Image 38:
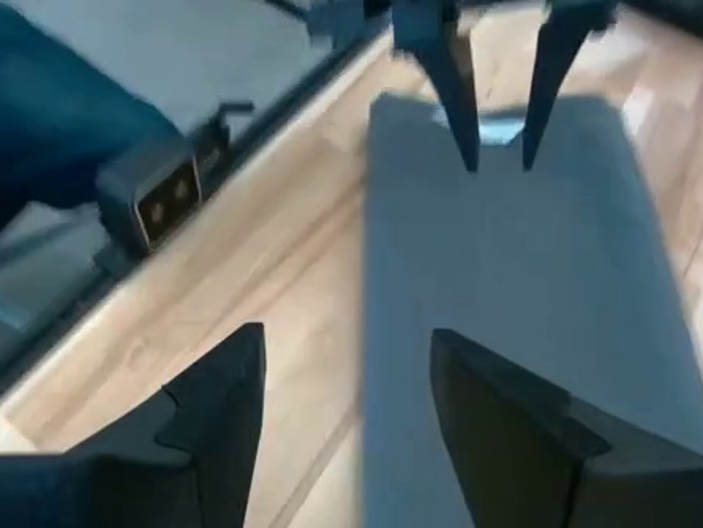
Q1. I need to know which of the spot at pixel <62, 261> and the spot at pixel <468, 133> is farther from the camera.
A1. The spot at pixel <62, 261>.

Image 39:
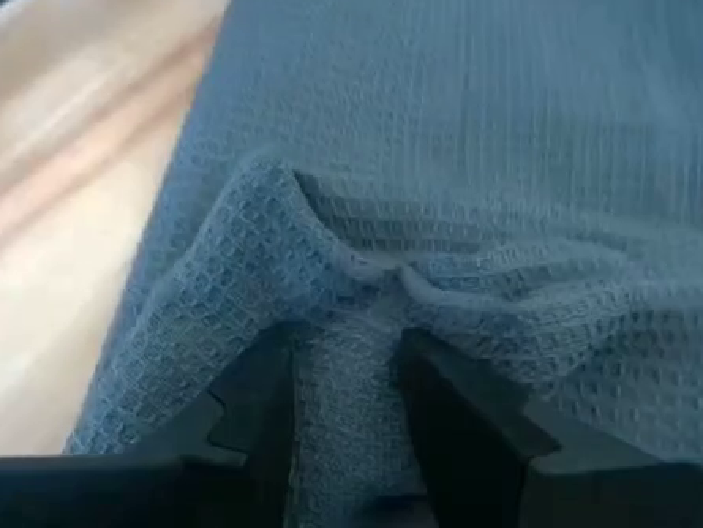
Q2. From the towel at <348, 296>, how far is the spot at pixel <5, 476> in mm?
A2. ~83 mm.

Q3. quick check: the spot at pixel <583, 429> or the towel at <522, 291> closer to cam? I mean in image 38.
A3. The spot at pixel <583, 429>.

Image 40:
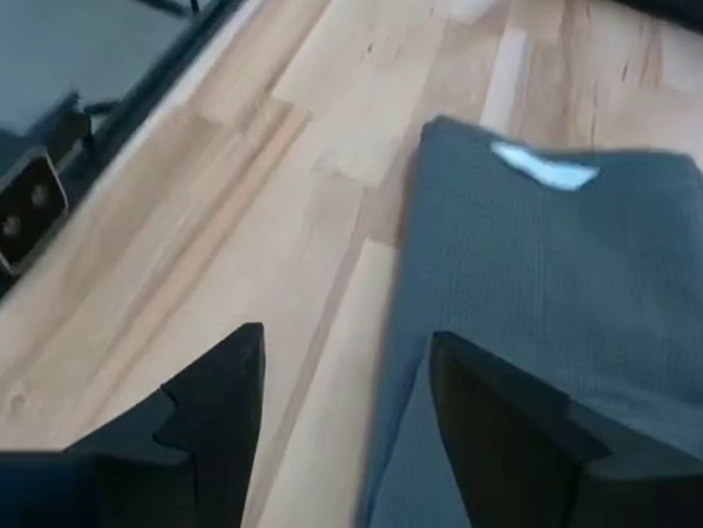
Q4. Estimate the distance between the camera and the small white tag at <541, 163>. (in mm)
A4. ~306 mm.

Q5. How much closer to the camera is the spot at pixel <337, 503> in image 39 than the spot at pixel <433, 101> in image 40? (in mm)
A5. 244 mm.

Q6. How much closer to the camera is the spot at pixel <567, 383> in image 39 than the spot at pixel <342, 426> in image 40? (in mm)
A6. 114 mm.

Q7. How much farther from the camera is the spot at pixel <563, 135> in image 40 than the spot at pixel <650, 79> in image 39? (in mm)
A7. 202 mm.

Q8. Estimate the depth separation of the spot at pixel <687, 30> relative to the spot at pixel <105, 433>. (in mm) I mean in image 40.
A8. ~410 mm.

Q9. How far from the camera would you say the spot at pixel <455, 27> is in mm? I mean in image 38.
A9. ~255 mm.

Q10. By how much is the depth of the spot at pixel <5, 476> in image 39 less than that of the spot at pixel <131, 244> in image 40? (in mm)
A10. 210 mm.

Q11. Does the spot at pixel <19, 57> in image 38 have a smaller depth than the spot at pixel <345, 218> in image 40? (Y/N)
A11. N.

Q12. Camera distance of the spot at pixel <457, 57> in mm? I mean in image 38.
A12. ~260 mm.

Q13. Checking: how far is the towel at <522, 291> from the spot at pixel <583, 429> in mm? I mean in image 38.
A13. ~231 mm.

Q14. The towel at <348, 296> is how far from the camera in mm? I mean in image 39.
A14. ~112 mm.

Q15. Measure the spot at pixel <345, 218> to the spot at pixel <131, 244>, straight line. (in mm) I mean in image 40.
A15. ~112 mm.

